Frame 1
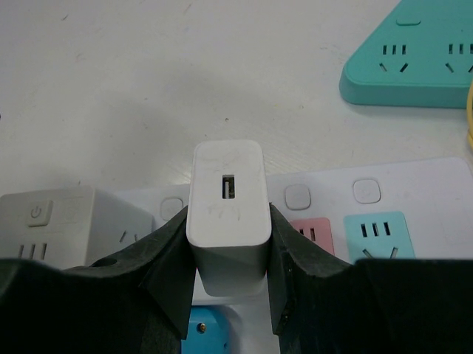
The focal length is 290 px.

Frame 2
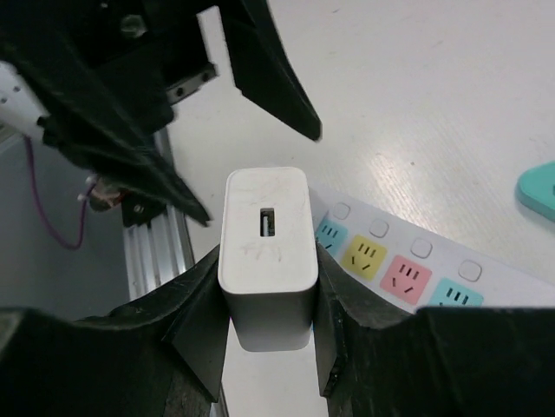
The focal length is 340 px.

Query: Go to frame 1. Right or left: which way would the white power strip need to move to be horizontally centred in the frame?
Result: left
